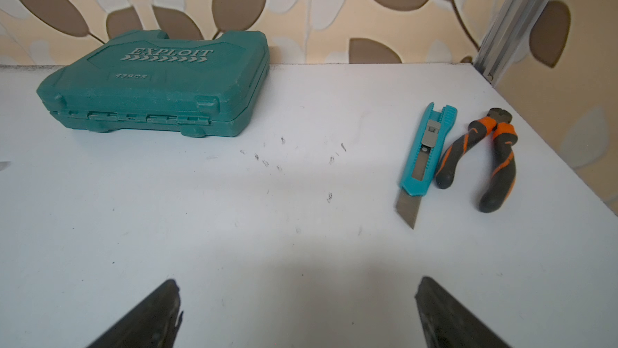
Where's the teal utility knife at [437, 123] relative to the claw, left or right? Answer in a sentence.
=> Measured against the claw, the teal utility knife at [437, 123] lies right.
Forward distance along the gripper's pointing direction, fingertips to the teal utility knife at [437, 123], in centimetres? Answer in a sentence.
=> The fingertips would draw level with the teal utility knife at [437, 123] after a forward move of 20 centimetres.
